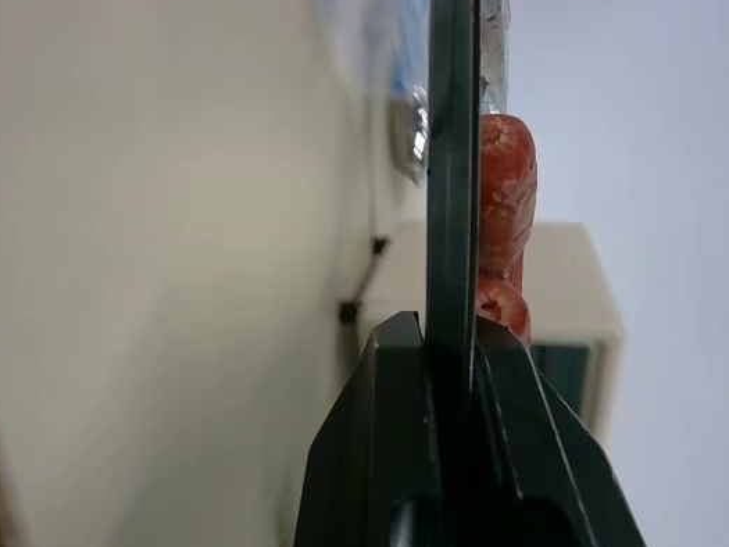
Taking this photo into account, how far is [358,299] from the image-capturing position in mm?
334

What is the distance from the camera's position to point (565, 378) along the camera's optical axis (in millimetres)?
355

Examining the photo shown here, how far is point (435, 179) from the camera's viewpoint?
66 mm

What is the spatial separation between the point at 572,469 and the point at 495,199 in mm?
63

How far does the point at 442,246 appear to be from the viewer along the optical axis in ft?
0.223

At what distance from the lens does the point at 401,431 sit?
6.0 centimetres

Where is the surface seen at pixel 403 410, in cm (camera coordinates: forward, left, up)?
(6.2, -0.4, -1.6)

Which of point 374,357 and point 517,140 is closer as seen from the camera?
point 374,357

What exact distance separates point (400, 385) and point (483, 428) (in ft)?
0.036

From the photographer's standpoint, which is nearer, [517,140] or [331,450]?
[331,450]

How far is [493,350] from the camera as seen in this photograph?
0.236ft

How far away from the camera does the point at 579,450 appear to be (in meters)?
0.061

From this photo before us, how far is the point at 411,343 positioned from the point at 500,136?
0.190ft

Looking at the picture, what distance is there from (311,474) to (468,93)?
0.049 meters

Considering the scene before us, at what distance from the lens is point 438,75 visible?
66 mm

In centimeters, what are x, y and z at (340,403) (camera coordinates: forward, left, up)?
(7.0, 0.3, -1.7)

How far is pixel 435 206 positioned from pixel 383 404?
0.081 feet

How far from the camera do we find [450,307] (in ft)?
0.224

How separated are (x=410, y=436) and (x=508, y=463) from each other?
11mm

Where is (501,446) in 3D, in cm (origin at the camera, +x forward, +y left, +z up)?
(6.0, -1.5, -1.9)
